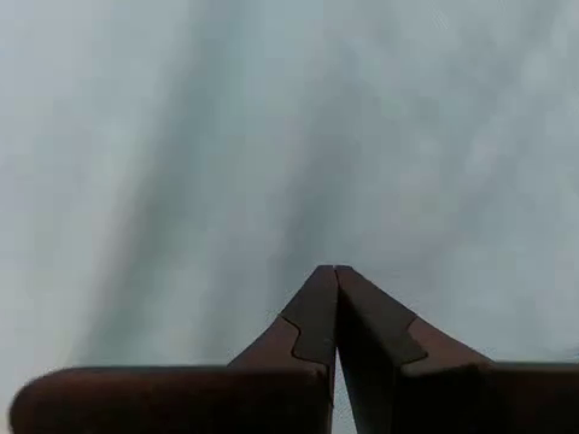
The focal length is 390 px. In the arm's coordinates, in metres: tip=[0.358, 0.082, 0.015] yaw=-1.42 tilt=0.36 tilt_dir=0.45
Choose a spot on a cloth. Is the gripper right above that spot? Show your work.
Cloth: pixel (337, 246)
Going straight down, the gripper lands at: (342, 273)
Gap right in the image ≈ -0.002 m
Gap up in the image ≈ 0.009 m
Image right, in the arm's axes = (cos(yaw), sin(yaw)) = (cos(-1.42), sin(-1.42)) = (0.150, -0.989)
Image up, in the arm's axes = (-sin(yaw), cos(yaw)) = (0.989, 0.150)
Move = gap right · image right + gap up · image up = -0.002 · (0.150, -0.989) + 0.009 · (0.989, 0.150) = (0.009, 0.003) m
Goal = tip + move = (0.358, 0.082) + (0.009, 0.003) = (0.367, 0.085) m
Distance to move = √(0.009² + 0.003²) = 0.009 m
Lined up (within 0.02 m)? 0.009 < 0.02, so yes
